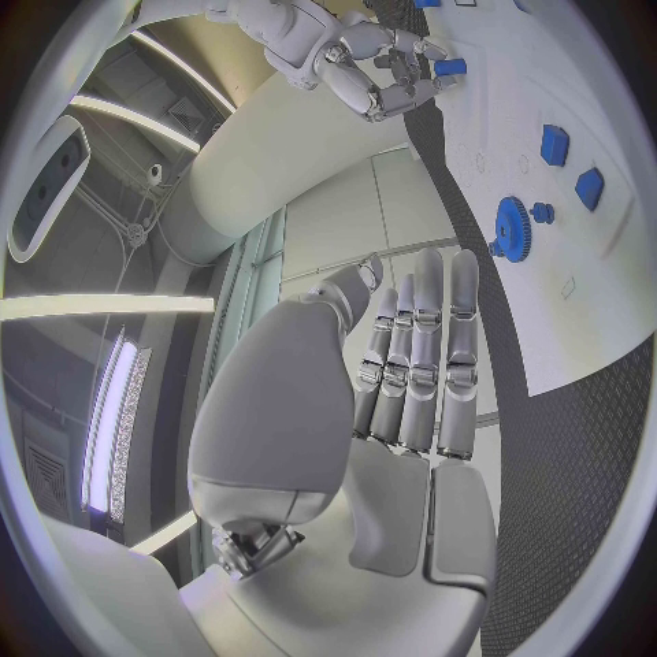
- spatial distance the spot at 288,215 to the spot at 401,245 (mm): 1123
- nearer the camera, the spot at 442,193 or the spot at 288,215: spot at 442,193
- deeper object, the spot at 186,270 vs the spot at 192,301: spot at 186,270
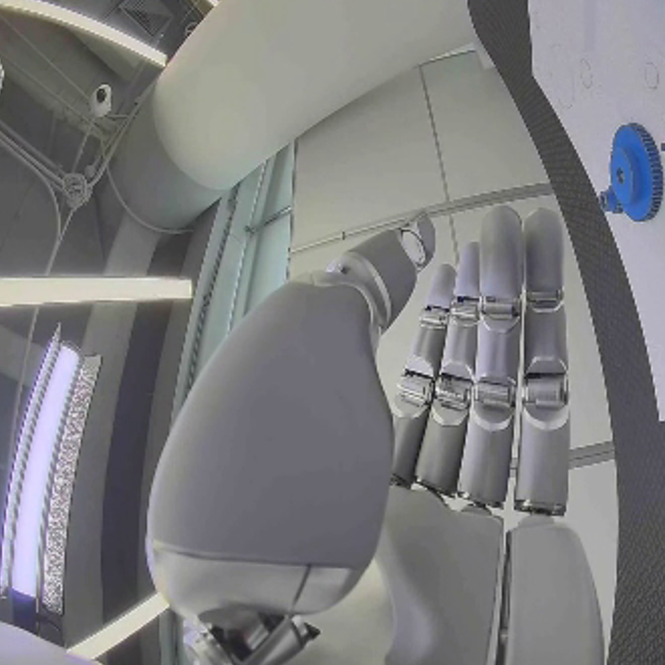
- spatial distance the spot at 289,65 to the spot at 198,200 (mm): 954
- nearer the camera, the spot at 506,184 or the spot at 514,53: spot at 514,53
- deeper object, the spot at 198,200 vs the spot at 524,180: spot at 198,200
